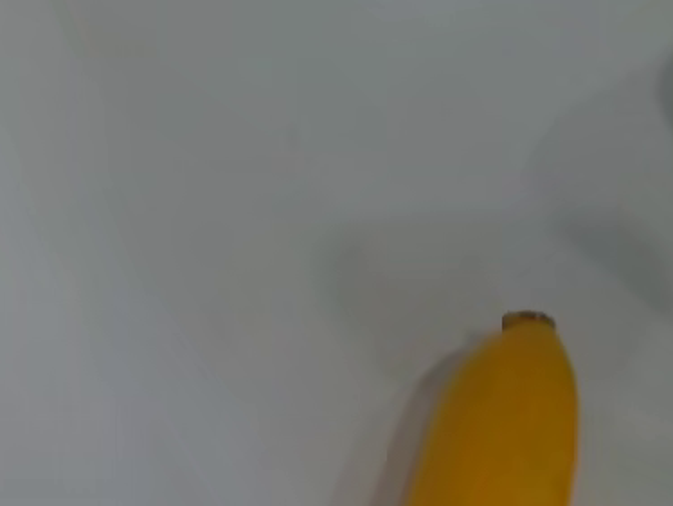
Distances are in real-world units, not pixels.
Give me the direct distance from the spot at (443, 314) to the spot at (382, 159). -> 6 cm
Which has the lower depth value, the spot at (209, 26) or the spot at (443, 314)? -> The spot at (443, 314)
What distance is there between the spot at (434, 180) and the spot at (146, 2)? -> 12 cm
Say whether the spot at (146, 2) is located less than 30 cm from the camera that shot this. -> No
